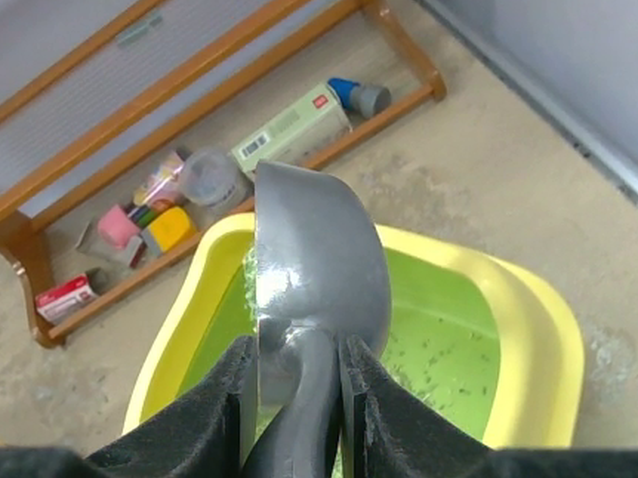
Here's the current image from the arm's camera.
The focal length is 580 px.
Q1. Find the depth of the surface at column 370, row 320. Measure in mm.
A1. The surface at column 370, row 320 sits about 165mm away.

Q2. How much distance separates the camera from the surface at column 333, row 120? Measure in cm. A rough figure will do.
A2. I'd estimate 56cm.

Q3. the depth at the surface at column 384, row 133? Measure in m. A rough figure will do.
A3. Roughly 0.58m.

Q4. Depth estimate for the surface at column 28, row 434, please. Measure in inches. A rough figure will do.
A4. 23in or so.

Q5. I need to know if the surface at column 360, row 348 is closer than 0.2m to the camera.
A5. yes

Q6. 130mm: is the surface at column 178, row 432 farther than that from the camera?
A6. no

